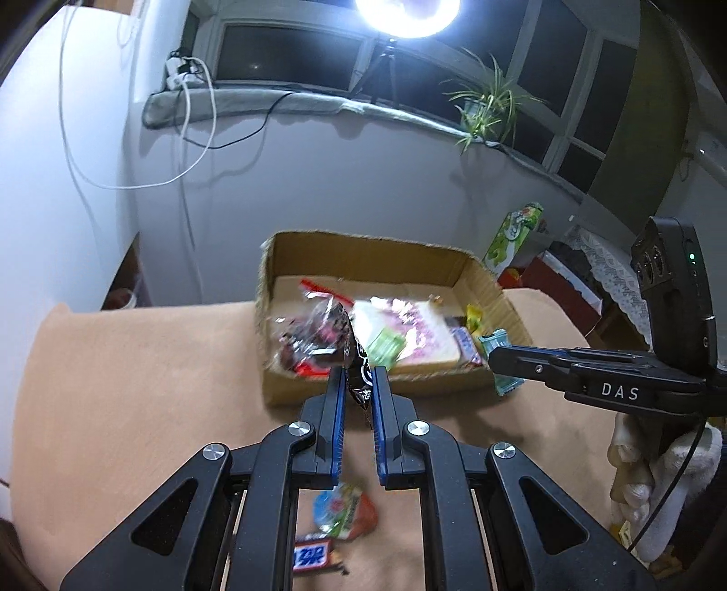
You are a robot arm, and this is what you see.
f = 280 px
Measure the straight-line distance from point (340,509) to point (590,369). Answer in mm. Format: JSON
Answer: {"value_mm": 172}
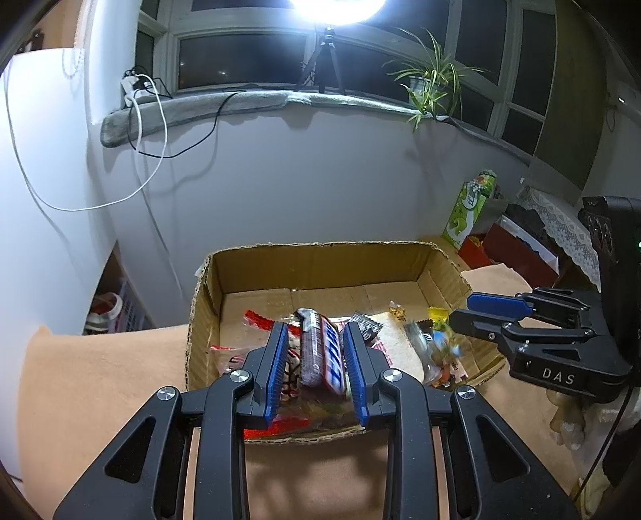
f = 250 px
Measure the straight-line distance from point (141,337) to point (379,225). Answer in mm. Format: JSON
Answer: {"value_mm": 710}
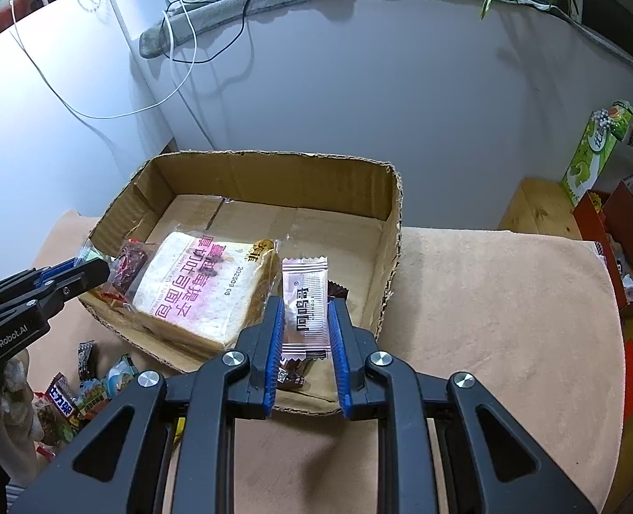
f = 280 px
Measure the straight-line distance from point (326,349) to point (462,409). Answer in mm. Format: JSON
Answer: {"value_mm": 73}
